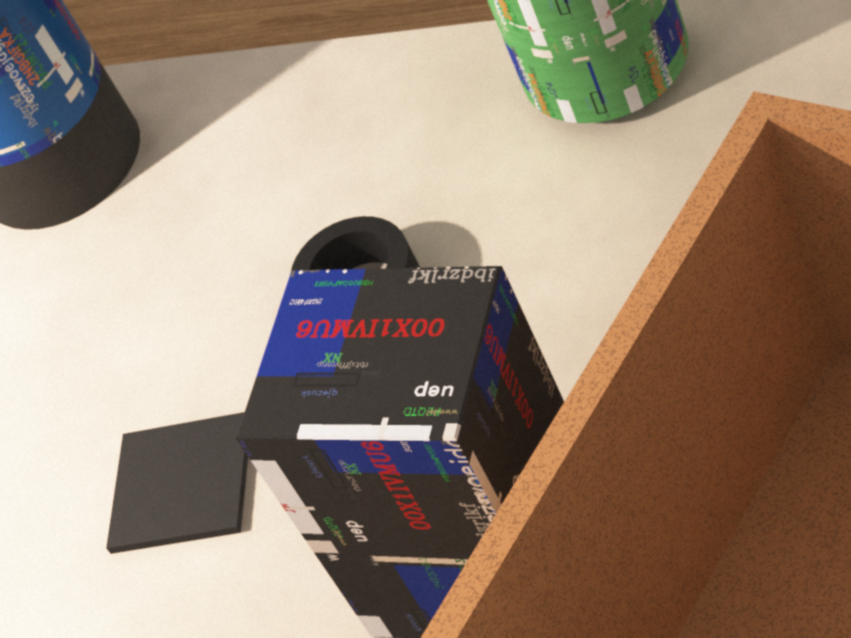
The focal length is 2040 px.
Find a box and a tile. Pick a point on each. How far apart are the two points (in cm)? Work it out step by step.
Box: pixel (397, 425), depth ≈ 58.0 cm
Tile: pixel (178, 485), depth ≈ 74.8 cm
Difference across the image ≈ 8.8 cm
Depth difference = 74.8 - 58.0 = 16.8 cm
Straight-line distance = sqrt(difference across the image^2 + depth difference^2) = sqrt(8.8^2 + 16.8^2) = 19.0 cm
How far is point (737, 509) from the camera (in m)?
0.659
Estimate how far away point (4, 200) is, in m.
0.855
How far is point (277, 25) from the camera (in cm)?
215.1
